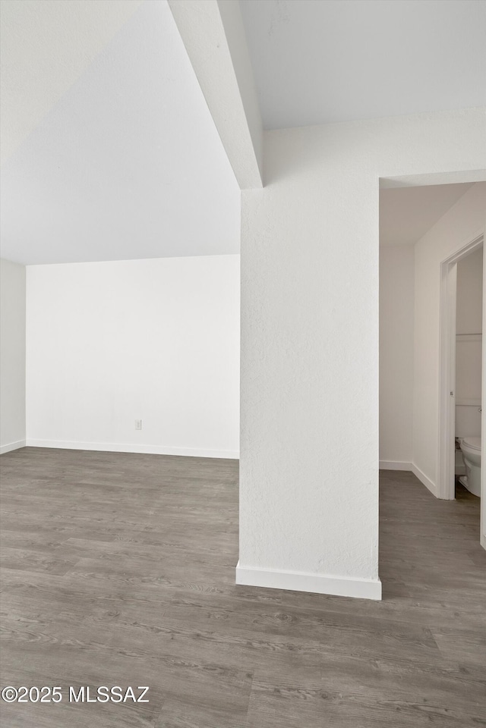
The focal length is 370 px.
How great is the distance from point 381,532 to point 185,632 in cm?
156

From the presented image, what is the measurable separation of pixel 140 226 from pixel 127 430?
2.65 m

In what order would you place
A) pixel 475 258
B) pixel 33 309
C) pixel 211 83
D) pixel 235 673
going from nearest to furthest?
pixel 211 83
pixel 235 673
pixel 475 258
pixel 33 309

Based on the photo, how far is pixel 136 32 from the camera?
1.38 meters

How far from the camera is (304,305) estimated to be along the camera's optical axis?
78.8 inches

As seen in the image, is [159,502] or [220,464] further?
[220,464]

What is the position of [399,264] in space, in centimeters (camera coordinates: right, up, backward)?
(175, 111, -416)

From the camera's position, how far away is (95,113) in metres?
1.89

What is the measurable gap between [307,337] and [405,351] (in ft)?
8.62

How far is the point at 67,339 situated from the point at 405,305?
4.34m

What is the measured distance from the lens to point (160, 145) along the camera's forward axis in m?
2.18

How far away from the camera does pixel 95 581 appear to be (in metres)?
2.12

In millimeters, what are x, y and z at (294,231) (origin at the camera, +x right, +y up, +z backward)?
(275, 710, -2002)

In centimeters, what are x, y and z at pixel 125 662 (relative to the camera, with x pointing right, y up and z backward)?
(-49, -125, -156)

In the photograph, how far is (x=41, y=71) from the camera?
1590 millimetres

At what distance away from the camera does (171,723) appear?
1.31 m

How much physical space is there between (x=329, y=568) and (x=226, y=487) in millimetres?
1777

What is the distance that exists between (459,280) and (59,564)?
446cm

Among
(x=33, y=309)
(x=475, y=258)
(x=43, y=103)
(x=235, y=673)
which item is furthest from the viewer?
(x=33, y=309)

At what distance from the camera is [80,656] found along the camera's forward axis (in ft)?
5.23

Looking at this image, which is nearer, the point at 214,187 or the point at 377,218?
the point at 377,218

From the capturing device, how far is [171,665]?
154 centimetres
